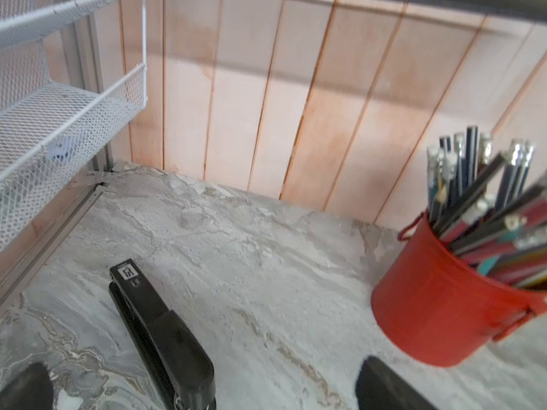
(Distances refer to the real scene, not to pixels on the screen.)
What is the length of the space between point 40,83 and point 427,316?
43.1 cm

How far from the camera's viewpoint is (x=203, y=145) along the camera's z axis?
44.1 cm

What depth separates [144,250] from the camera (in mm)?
343

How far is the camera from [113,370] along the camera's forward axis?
25.0 cm

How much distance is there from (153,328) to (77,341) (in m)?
0.091

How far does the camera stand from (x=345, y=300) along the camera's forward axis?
0.365m

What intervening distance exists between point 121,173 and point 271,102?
0.769 ft

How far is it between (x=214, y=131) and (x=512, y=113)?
33.2 centimetres

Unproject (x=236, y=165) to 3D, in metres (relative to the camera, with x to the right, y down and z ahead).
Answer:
(-0.058, -0.053, 0.456)

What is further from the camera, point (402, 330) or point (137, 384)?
point (402, 330)

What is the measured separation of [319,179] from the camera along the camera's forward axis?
46.0 centimetres

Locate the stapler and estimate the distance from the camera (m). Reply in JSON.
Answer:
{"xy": [162, 341], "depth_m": 0.226}

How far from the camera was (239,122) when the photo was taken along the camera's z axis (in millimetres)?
418

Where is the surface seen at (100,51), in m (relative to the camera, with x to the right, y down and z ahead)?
(-0.230, -0.192, 0.372)

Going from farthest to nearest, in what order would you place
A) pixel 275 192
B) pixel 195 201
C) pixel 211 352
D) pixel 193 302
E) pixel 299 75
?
pixel 275 192, pixel 195 201, pixel 299 75, pixel 193 302, pixel 211 352

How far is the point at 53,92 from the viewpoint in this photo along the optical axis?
29.2 cm

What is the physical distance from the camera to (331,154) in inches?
17.24

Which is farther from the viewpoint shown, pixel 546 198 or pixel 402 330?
pixel 402 330
